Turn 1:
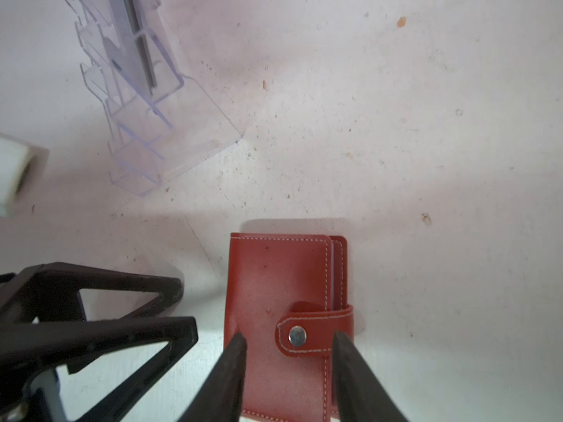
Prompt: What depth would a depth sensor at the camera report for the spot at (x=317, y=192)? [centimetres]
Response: The z-distance from the camera to the spot at (x=317, y=192) is 16.8 centimeters.

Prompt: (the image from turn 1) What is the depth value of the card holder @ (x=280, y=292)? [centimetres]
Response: In camera coordinates, the card holder @ (x=280, y=292) has a depth of 14.5 centimeters.

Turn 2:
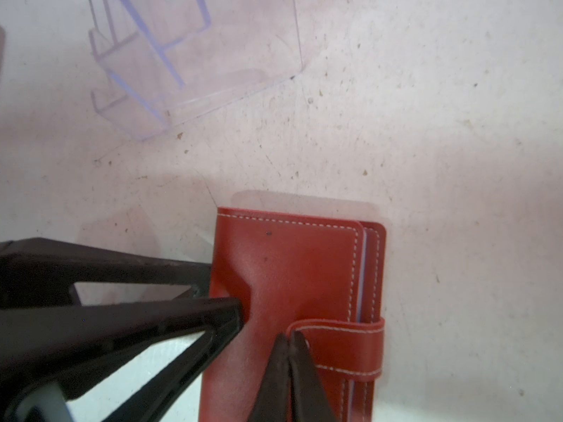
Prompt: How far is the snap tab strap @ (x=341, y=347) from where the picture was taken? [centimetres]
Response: The photo places the snap tab strap @ (x=341, y=347) at a depth of 9.6 centimeters.

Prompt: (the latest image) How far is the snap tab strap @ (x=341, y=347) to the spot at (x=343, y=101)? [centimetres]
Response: The distance of the snap tab strap @ (x=341, y=347) from the spot at (x=343, y=101) is about 10.7 centimeters.

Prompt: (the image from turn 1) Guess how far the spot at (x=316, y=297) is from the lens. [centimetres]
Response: The estimated depth of the spot at (x=316, y=297) from the camera is 13.9 centimeters.

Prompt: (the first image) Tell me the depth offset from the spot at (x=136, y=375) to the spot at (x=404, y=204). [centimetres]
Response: The extra depth of the spot at (x=404, y=204) over the spot at (x=136, y=375) is 3.4 centimeters.

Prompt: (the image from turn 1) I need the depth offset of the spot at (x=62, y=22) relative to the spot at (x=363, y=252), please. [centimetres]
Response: Relative to the spot at (x=363, y=252), the spot at (x=62, y=22) is further back by 10.1 centimeters.

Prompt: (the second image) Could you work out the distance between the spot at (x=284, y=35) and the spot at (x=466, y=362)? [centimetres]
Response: The Euclidean distance from the spot at (x=284, y=35) to the spot at (x=466, y=362) measures 17.4 centimeters.

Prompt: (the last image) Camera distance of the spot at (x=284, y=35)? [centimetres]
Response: Relative to the camera, the spot at (x=284, y=35) sits at a depth of 12.5 centimeters.

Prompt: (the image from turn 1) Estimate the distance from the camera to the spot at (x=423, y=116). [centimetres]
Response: From where the picture was taken, the spot at (x=423, y=116) is about 15.9 centimeters away.

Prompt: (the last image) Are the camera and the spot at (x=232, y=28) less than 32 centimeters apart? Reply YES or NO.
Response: YES

